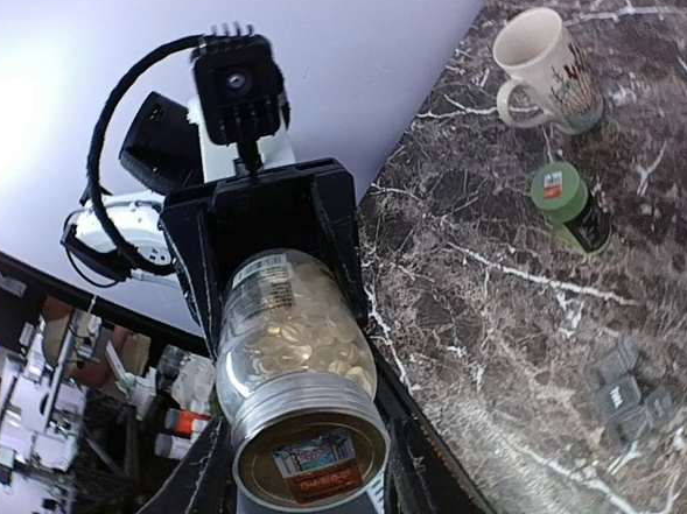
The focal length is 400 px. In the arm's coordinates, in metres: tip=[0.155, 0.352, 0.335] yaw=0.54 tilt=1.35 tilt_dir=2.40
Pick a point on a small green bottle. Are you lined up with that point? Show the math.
Small green bottle: pixel (559, 192)
Going straight down, the gripper lands at: (309, 437)
Offset right in the picture ~ 0.064 m
Offset up in the picture ~ 0.203 m
Picture right, in the arm's axes = (cos(yaw), sin(yaw)) = (cos(0.54), sin(0.54)) = (0.858, 0.514)
Picture up, in the arm's axes = (-sin(yaw), cos(yaw)) = (-0.514, 0.858)
Move = offset right * picture right + offset up * picture up = 0.064 * (0.858, 0.514) + 0.203 * (-0.514, 0.858) = (-0.049, 0.207) m
Target = tip + move = (0.155, 0.352) + (-0.049, 0.207) = (0.106, 0.559) m
Distance to move = sqrt((-0.049)**2 + 0.207**2) = 0.213 m
Lined up (within 0.02 m)? 0.213 >= 0.02, so no
